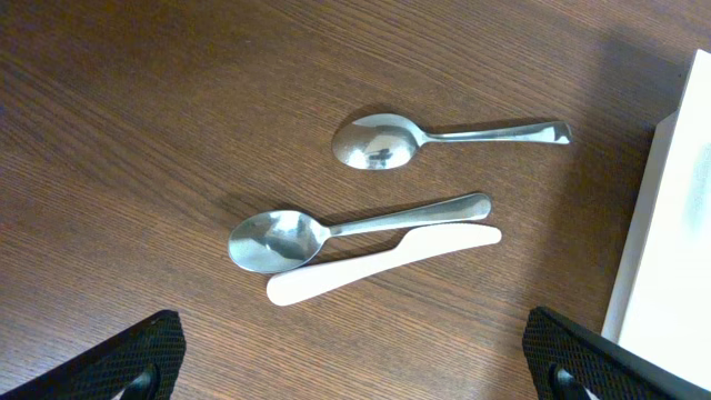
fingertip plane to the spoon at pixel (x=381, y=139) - 19.0 centimeters
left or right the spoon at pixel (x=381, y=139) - Right
